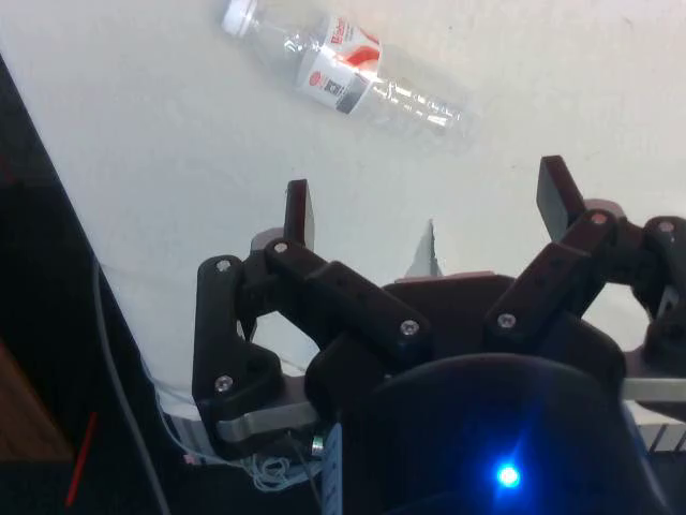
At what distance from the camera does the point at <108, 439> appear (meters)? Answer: 1.138 metres
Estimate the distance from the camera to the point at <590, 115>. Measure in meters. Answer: 0.604 metres
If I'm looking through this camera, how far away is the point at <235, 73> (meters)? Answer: 0.576 metres
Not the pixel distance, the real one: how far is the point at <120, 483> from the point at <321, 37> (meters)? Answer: 0.877 metres
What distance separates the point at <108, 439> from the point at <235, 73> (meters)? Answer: 0.794 metres
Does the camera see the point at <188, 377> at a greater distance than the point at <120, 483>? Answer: No
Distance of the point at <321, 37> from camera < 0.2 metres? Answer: No
